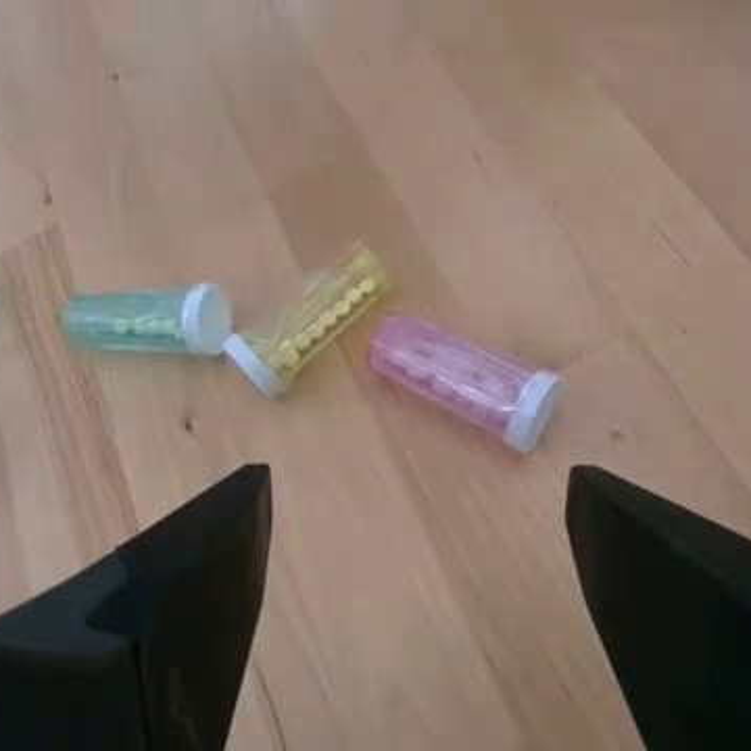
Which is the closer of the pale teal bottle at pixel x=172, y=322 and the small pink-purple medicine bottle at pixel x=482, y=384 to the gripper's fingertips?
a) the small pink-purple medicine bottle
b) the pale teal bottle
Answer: a)
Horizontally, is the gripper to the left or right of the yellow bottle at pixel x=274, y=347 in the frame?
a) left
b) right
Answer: b)
